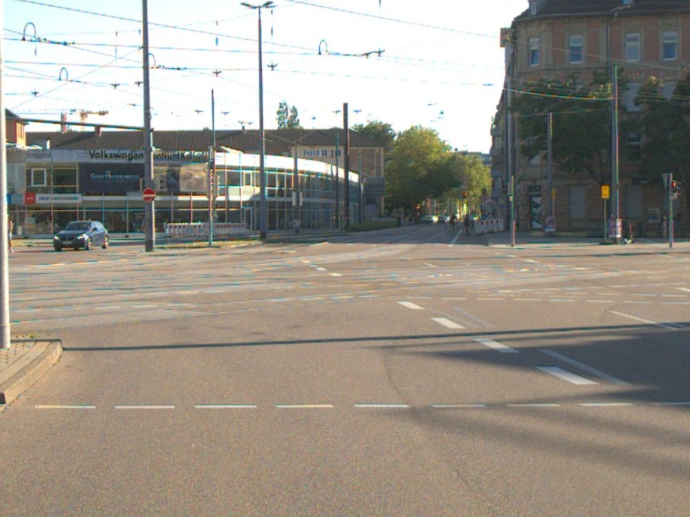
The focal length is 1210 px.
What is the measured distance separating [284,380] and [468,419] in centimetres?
264

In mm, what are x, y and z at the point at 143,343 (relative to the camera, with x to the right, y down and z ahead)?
(-2566, 1028, 15288)

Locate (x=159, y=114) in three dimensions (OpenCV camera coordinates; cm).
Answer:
(-835, -621, 5413)

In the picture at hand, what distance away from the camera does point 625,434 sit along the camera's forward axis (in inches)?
373

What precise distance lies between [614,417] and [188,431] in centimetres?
372

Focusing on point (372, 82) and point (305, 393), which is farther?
point (372, 82)

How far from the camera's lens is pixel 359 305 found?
847 inches

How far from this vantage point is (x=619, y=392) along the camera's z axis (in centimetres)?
1192

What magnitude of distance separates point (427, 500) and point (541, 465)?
1391 millimetres

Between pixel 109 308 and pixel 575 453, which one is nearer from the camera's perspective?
pixel 575 453

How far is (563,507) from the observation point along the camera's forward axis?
6957mm

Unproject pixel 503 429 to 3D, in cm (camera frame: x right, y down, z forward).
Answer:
(121, 126, 958)

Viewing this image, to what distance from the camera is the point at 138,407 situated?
10.2m

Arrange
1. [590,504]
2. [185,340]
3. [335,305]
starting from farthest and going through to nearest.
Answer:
1. [335,305]
2. [185,340]
3. [590,504]

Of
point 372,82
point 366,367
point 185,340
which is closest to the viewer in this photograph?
point 366,367

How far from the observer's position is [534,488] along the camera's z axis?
24.6ft

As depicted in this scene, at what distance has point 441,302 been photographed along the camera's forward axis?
2240cm

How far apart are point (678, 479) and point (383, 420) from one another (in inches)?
104

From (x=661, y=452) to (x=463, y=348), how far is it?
22.4 feet

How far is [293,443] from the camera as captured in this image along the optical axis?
28.5ft

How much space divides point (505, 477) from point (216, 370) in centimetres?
558

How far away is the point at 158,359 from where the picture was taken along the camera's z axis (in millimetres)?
13629

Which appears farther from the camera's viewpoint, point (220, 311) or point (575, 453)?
point (220, 311)
